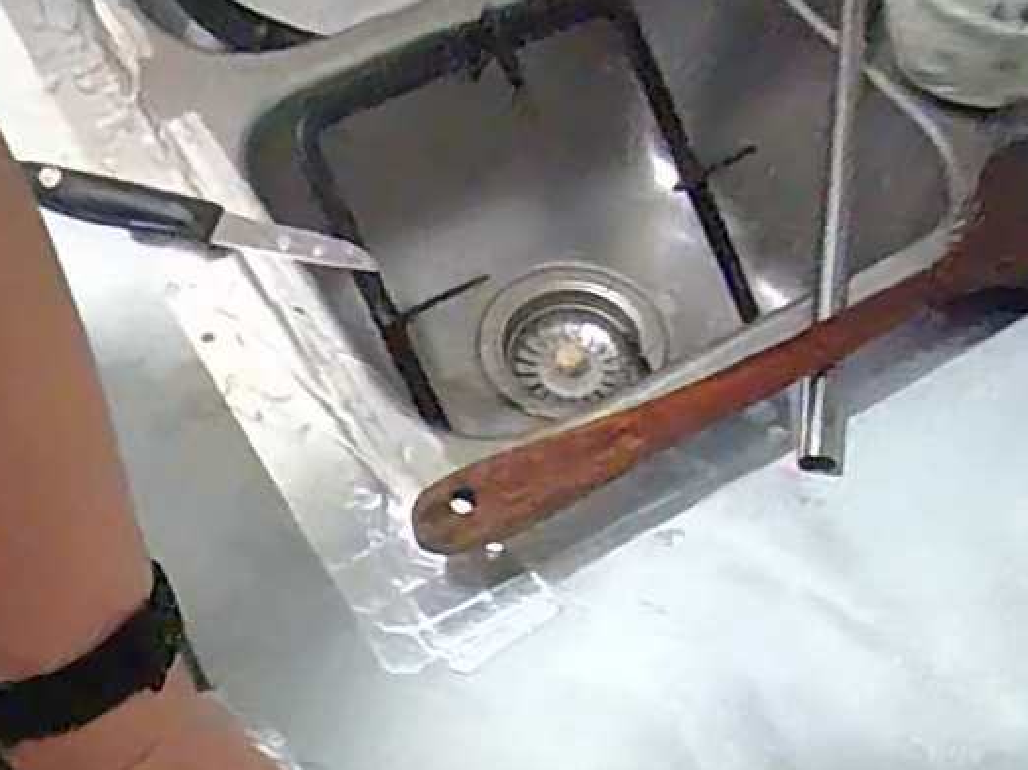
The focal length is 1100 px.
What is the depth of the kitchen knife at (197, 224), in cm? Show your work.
Edge pixels: (29, 183), (377, 266)
Real span across the line of sight ≈ 16.3 cm
Span in the image = √((377 − 29)² + (266 − 183)²) = 358 px
Depth = focal length × real span ÷ span in the image = 1100 × 16.3 ÷ 358 = 50.1 cm
